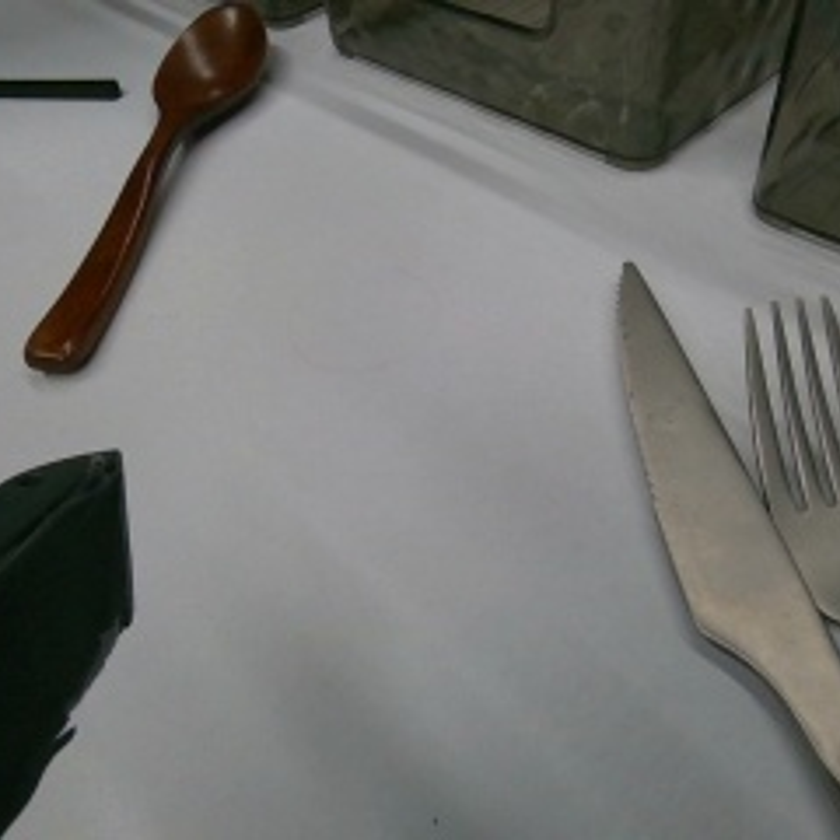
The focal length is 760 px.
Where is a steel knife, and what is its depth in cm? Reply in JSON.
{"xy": [705, 509], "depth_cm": 14.5}
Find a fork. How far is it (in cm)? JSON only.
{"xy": [810, 421], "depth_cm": 15.8}
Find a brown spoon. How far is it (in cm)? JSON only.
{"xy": [138, 194], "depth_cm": 23.1}
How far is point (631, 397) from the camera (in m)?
0.16
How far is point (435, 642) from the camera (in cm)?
13.8
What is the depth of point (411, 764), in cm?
12.5
